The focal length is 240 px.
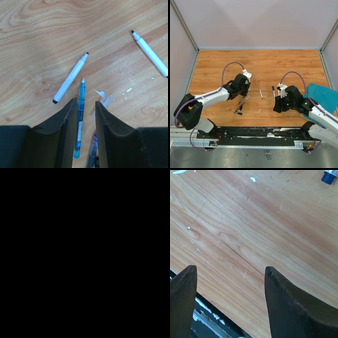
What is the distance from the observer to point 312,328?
0.07 metres

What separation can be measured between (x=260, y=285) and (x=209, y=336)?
0.10 meters

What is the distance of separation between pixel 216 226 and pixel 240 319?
102mm

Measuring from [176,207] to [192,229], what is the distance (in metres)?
0.03

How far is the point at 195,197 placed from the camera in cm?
23.3

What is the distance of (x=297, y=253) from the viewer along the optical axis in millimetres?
218

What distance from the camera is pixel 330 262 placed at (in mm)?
212

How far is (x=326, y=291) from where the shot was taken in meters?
0.22

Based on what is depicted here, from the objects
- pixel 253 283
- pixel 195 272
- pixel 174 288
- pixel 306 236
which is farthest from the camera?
pixel 253 283

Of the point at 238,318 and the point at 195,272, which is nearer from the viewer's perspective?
the point at 195,272

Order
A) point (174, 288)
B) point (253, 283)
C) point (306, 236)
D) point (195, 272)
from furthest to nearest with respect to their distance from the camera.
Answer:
1. point (253, 283)
2. point (306, 236)
3. point (195, 272)
4. point (174, 288)

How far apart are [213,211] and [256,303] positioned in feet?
0.34

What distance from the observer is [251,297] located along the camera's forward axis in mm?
244

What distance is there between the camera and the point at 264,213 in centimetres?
21.7

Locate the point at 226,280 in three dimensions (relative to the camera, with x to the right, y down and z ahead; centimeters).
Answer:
(-2.9, 2.7, 24.8)

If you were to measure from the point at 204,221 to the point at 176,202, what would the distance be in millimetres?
37

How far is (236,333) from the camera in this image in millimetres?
263

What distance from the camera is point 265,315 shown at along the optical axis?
0.24 meters

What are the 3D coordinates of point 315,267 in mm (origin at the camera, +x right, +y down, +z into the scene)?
(55, 11, 216)

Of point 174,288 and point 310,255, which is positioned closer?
point 174,288

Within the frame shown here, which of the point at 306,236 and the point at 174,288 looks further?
the point at 306,236

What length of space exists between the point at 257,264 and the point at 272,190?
72mm

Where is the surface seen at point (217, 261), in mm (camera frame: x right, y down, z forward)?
(-38, 8, 245)
